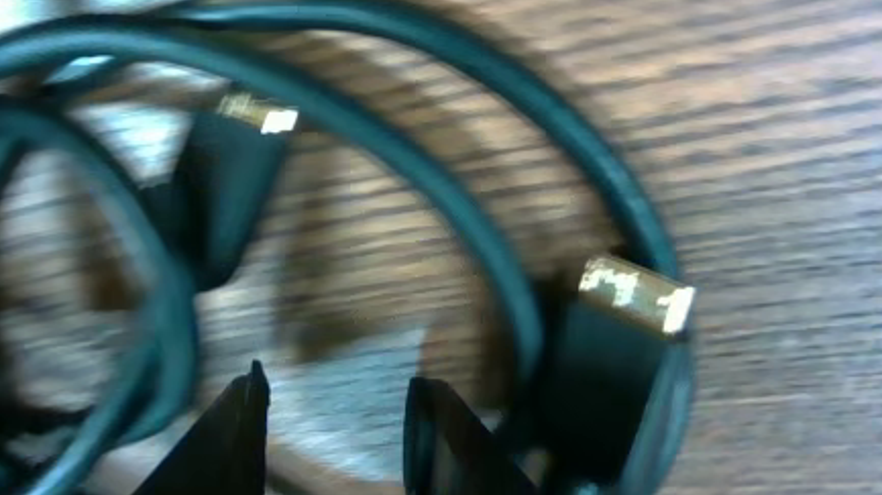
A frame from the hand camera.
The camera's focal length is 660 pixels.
<question>How far apart sideways are the gripper tips and the gold-tipped plug seen at (624, 288), and in what direction? [m] Count right as positive.</question>
<answer>0.035</answer>
<question>how far away is the gold-tipped plug seen at (624, 288) from the camera in this shot
[m]</question>
<answer>0.082</answer>
<question>Vertically, in the tool's frame, how far is it from the tool tip's line to the gold-tipped plug seen at (624, 288)? [m] Positive means down.</question>
<answer>-0.023</answer>
